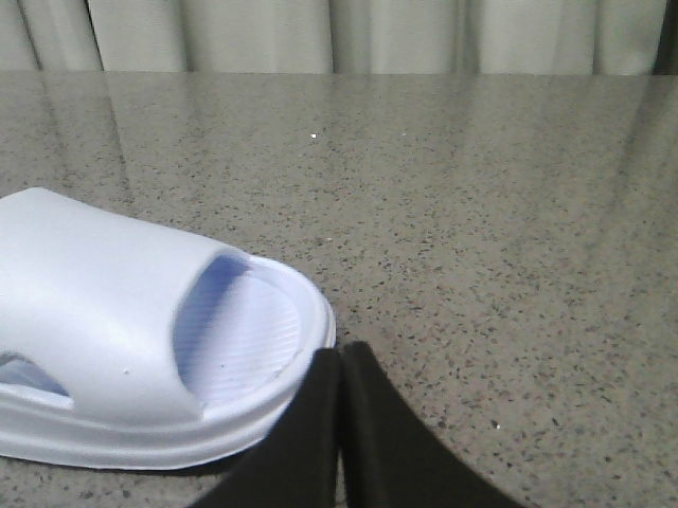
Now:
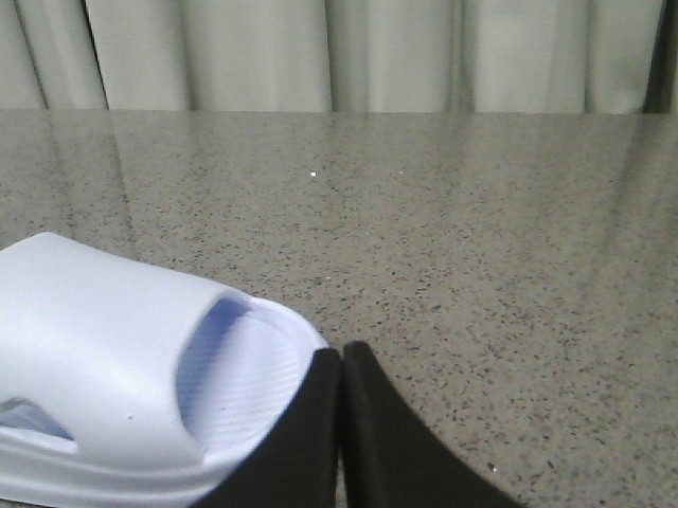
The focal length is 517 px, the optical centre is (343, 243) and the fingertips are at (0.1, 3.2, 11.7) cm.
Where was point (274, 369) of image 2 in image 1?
[275, 327]
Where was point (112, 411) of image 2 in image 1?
[108, 366]
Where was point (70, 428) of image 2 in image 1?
[65, 383]
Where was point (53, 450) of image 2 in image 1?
[48, 406]
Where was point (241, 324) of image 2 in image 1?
[240, 283]
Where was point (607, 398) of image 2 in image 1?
[613, 357]
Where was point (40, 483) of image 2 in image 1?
[37, 439]
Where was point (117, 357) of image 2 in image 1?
[111, 313]
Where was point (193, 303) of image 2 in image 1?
[190, 261]
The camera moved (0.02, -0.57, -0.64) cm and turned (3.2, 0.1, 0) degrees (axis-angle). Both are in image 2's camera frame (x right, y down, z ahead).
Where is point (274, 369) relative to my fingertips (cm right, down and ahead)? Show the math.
In image 1: (275, 327)
Lens distortion: small
With the camera's turn undone = (275, 327) rotated by (-3.2, -0.1, 0) degrees = (273, 357)
Parallax in y = 357 − 369 = -12 px
Pixels from centre = 357 − 243 = 114 px
Depth = (focal length × move down − pixels from centre × move ahead) ÷ parallax = (517 × (-0.57) − 114 × (-0.64)) ÷ (-12) = (-294.69 − (-72.96)) ÷ (-12) = -221.73 ÷ (-12) = 18.5 cm
Right of the camera = (x − centre x) × depth ÷ focal length = (274 − 343) × 18.5 ÷ 517 = -2.5 cm
Down from the camera = (y − centre y) × depth ÷ focal length = (369 − 243) × 18.5 ÷ 517 = 4.5 cm
From the fingertips = (right, down, depth) − fingertips = (-2.5, 4.5, 18.5) − (0.1, 3.2, 11.7) = (-2.6, 1.3, 6.8) cm
If I closed now, would that point be between the fingertips? no
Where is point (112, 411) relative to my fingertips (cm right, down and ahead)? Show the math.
In image 1: (108, 366)
Lens distortion: small, but the shift is too small to rely on once the turn is undone
Depth ≈ 15.2 cm
Right of the camera = (x − centre x) × depth ÷ focal length = (112 − 343) × 15.2 ÷ 517 = -6.8 cm
Down from the camera = (y − centre y) × depth ÷ focal length = (411 − 243) × 15.2 ÷ 517 = 4.9 cm
From the fingertips = (right, down, depth) − fingertips = (-6.8, 4.9, 15.2) − (0.1, 3.2, 11.7) = (-6.9, 1.7, 3.5) cm
If I closed now, would that point be between the fingertips? no
